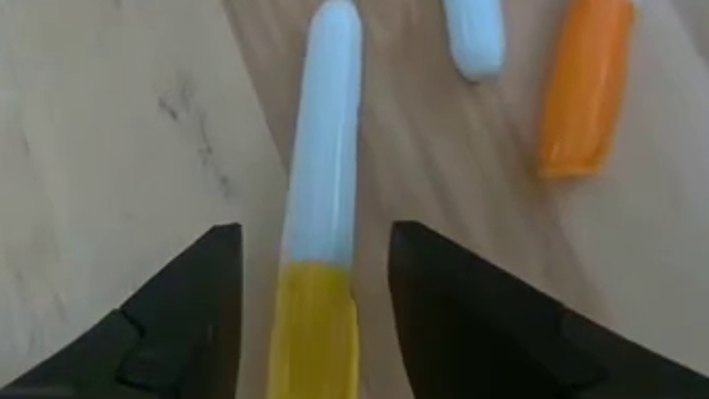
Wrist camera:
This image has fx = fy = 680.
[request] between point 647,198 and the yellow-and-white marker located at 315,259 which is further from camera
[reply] point 647,198
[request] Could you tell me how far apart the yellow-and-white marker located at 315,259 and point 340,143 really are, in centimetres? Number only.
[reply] 2.1
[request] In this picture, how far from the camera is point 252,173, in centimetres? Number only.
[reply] 12.5
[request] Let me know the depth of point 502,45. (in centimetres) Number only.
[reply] 13.2
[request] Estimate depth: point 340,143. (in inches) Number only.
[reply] 4.8
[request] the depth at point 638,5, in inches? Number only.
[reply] 5.8
